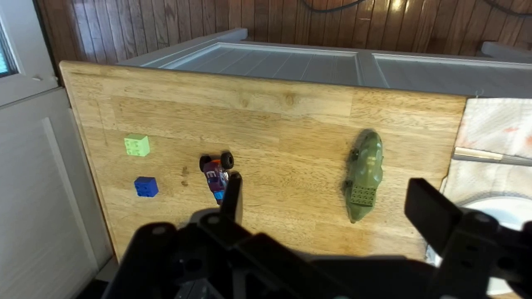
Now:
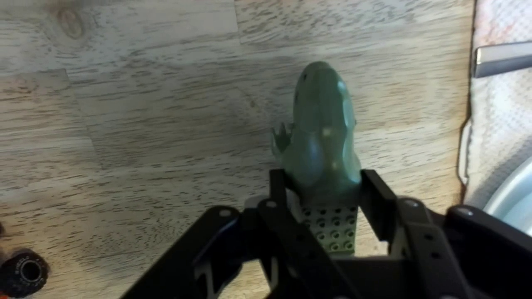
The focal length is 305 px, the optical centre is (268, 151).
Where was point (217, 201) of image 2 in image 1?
[318, 176]
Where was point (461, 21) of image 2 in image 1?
[451, 134]
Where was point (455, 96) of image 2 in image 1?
[442, 163]
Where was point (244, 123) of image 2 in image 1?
[341, 149]
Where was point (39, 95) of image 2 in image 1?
[268, 120]
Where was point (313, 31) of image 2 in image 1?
[380, 122]
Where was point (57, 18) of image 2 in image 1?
[285, 97]
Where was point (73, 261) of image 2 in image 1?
[252, 182]
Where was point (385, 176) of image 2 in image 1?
[399, 189]
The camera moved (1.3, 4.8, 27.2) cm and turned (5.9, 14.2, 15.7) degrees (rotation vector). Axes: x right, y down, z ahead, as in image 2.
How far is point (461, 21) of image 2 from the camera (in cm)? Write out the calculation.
Match in image 1: (451, 134)
Lens distortion: small
Without the rotation = (451, 134) rotated by (-5.9, -14.2, -15.7) degrees = (354, 131)
Disparity in y = 131 − 21 = 110 px
Pixels from centre = 131 − 151 = -20 px
Depth = (focal length × move down − pixels from centre × move ahead) / disparity = (305 × 4.8 − (-20) × 27.2) / 110 = (1464 − (-544)) / 110 = 2008 / 110 = 18.3 cm
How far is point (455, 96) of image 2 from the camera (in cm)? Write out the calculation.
Match in image 1: (442, 163)
Lens distortion: small
Without the rotation = (442, 163) rotated by (-5.9, -14.2, -15.7) degrees = (355, 158)
Disparity in x = 355 − 455 = -100 px
Pixels from centre = 355 − 268 = 87 px
Depth = (focal length × move right − pixels from centre × move ahead) / disparity = (305 × 1.3 − 87 × 27.2) / (-100) = (396.5 − 2366.4) / (-100) = -1969.9 / (-100) = 19.7 cm
